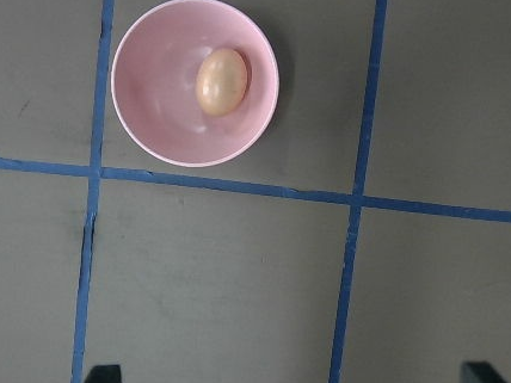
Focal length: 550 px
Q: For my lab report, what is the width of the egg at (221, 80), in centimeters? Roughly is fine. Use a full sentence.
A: In reality, the egg at (221, 80) is 4 centimeters wide.
